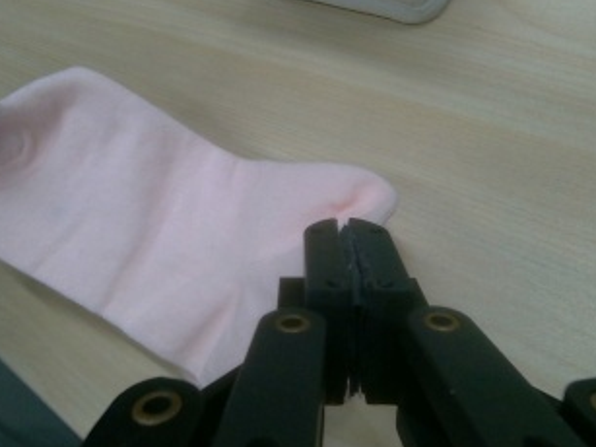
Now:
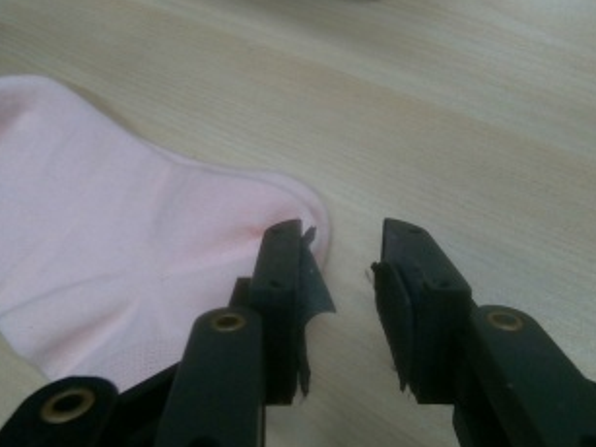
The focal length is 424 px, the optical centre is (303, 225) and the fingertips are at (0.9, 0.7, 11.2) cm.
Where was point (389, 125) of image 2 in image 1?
[440, 142]
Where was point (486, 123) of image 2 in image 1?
[531, 135]
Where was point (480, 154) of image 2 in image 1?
[527, 164]
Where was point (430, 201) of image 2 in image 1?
[482, 209]
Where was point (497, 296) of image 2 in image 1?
[548, 292]
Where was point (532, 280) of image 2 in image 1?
[581, 277]
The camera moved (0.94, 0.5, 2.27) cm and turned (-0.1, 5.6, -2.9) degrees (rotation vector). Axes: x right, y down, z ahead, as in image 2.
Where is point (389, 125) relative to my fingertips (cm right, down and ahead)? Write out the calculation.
In image 1: (440, 142)
Lens distortion: small
Without the rotation = (440, 142) rotated by (0.1, -5.6, 2.9) degrees = (399, 149)
Disparity in y = 149 - 125 = 24 px
Pixels from centre = 149 - 225 = -76 px
Depth = (focal length * move down - pixels from centre * move ahead) / disparity = (424 * 0.5 - (-76) * 2.27) / 24 = (212 - (-172.52)) / 24 = 384.52 / 24 = 16.0 cm
Right of the camera = (x - centre x) * depth / focal length = (389 - 303) * 16.0 / 424 = 3.2 cm
Down from the camera = (y - centre y) * depth / focal length = (125 - 225) * 16.0 / 424 = -3.8 cm
From the fingertips = (right, down, depth) - fingertips = (3.2, -3.8, 16.0) - (0.9, 0.7, 11.2) = (2.3, -4.5, 4.8) cm
If I closed now, would that point be between the fingertips? no
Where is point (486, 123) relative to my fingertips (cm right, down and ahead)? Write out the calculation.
In image 1: (531, 135)
Lens distortion: small
Without the rotation = (531, 135) rotated by (0.1, -5.6, 2.9) degrees = (484, 148)
Disparity in y = 148 - 123 = 25 px
Pixels from centre = 148 - 225 = -77 px
Depth = (focal length * move down - pixels from centre * move ahead) / disparity = (424 * 0.5 - (-77) * 2.27) / 25 = (212 - (-174.79)) / 25 = 386.79 / 25 = 15.5 cm
Right of the camera = (x - centre x) * depth / focal length = (486 - 303) * 15.5 / 424 = 6.7 cm
Down from the camera = (y - centre y) * depth / focal length = (123 - 225) * 15.5 / 424 = -3.7 cm
From the fingertips = (right, down, depth) - fingertips = (6.7, -3.7, 15.5) - (0.9, 0.7, 11.2) = (5.8, -4.4, 4.3) cm
If I closed now, would that point be between the fingertips? no
